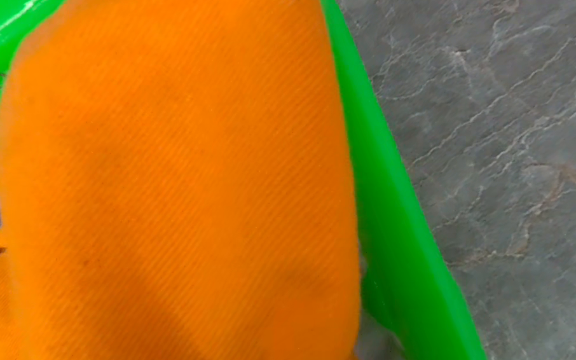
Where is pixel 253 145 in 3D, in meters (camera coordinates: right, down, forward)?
(-0.007, -0.006, 0.085)

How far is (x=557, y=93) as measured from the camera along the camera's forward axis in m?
0.181

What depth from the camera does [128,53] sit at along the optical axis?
3.53 inches

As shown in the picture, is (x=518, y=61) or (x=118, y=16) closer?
(x=118, y=16)

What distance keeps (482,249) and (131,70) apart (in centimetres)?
16.0

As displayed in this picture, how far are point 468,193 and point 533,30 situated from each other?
6.9 cm

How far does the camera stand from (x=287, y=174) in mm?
83

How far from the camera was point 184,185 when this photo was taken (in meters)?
0.090

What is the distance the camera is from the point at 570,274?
17.9cm

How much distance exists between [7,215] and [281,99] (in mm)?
65

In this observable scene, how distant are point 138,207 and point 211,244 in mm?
18

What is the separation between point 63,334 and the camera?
0.087 metres

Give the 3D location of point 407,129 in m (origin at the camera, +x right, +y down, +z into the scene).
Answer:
(0.054, -0.022, 0.196)

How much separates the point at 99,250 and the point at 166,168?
22 mm

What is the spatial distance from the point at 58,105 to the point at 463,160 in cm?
16.1

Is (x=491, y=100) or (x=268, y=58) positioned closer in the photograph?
(x=268, y=58)

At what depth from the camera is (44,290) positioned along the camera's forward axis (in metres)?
0.089

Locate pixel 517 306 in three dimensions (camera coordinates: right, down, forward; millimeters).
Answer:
(96, 50, 184)

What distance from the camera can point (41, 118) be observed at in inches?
3.52

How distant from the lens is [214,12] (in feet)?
0.290
